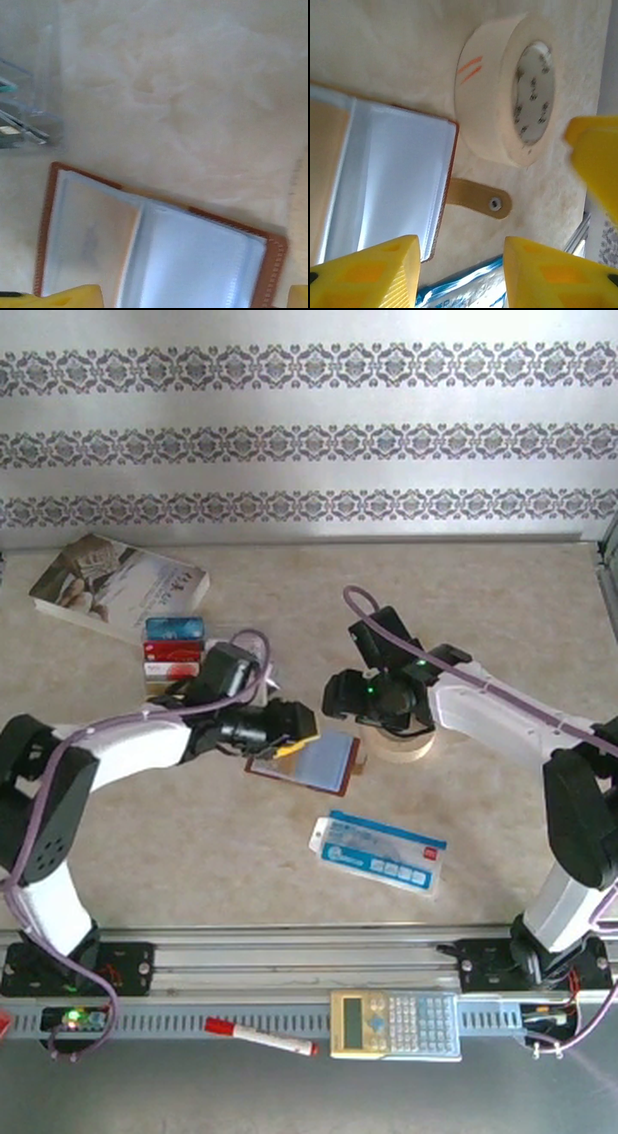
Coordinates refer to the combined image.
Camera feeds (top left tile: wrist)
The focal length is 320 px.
Input: Am I to the right of the holder near (x=168, y=287), meaning I should slide left? Reply YES or NO.
Output: YES
Input: How far forward until the jaws are level with the holder near (x=168, y=287) in centimeters? Roughly is fine. Write numbers in words.
Output: seven centimetres
